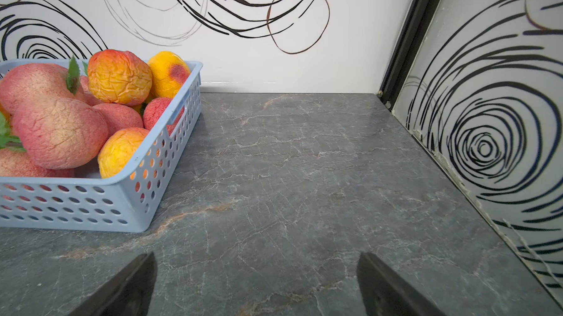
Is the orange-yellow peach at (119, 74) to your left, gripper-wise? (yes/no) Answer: yes
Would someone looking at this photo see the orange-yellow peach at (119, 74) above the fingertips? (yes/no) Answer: yes
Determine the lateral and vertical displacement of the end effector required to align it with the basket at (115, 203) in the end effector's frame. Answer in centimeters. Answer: left 12.2 centimetres, down 3.5 centimetres
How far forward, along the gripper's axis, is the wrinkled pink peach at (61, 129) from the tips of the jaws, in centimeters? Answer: 10.7 centimetres
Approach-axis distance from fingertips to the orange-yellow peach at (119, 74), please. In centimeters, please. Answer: 19.3 centimetres
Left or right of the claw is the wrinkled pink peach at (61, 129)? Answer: left
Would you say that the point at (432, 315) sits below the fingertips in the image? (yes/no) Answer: yes
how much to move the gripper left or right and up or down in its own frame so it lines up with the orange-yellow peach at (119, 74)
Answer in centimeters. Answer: left 16.4 centimetres, up 4.5 centimetres
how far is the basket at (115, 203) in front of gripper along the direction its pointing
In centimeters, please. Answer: 7.6 centimetres
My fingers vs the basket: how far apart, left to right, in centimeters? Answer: left 12.2 centimetres
